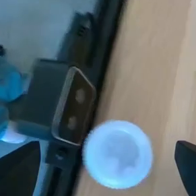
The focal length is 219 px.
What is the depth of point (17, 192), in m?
0.072
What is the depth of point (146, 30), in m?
0.179
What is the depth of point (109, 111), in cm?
17.1
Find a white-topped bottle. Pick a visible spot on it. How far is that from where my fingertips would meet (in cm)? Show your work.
Where the fingertips would meet: at (113, 148), depth ≈ 10.9 cm
White-topped bottle: at (118, 154), depth ≈ 10.2 cm
Ahead = object depth − fingertip depth = 10.2 − 10.9 = -0.7 cm
Right of the fingertips ≈ 0.2 cm
Down from the fingertips ≈ 0.2 cm
Straight-line distance = √(ahead² + right² + down²) = √((-0.7)² + 0.2² + 0.2²) = 0.8 cm
